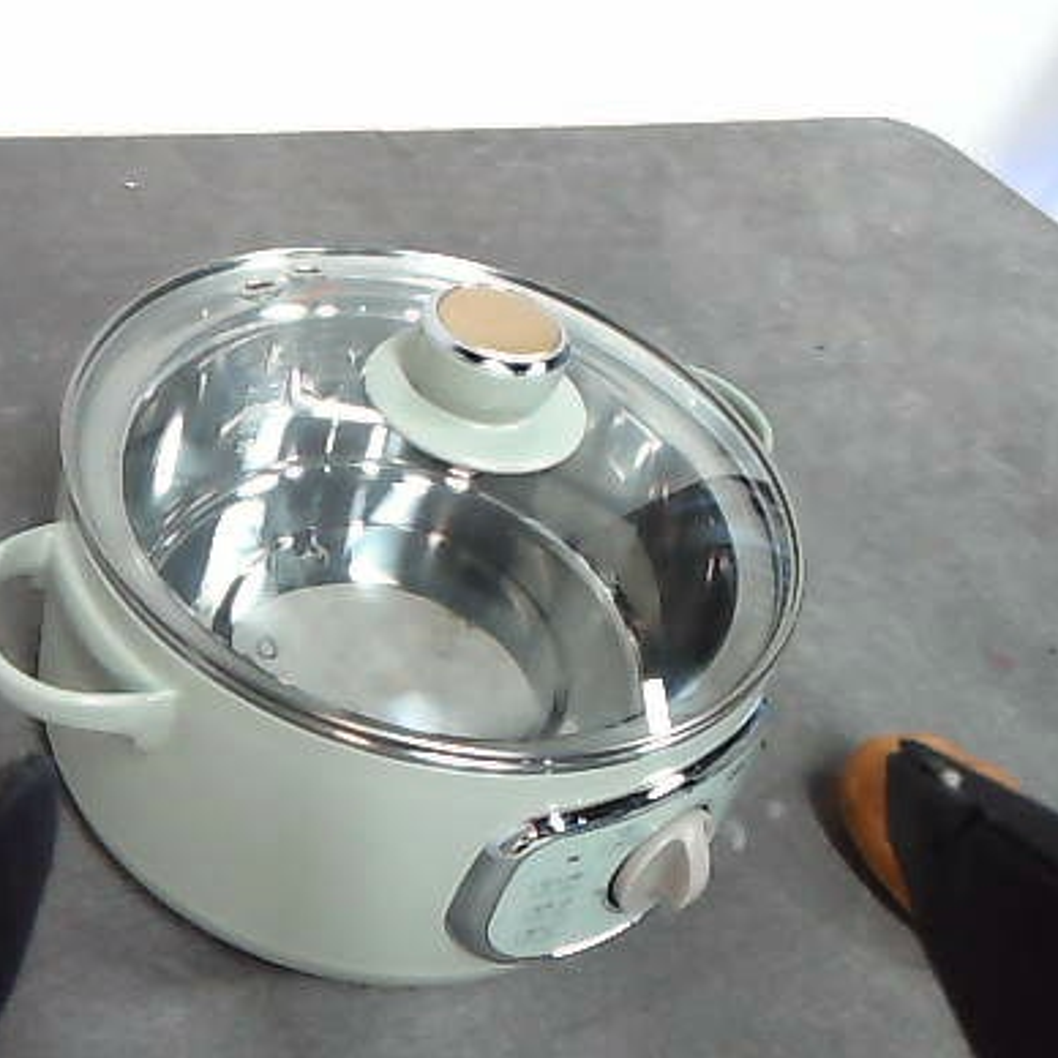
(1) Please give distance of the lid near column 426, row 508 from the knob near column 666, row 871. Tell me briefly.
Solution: Around 19.4 centimetres.
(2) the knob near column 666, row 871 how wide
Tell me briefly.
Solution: Maybe 3.5 centimetres.
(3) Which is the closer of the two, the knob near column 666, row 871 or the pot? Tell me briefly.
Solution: The knob is nearer the lens.
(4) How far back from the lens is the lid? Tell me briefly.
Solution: 50.7 centimetres from the camera.
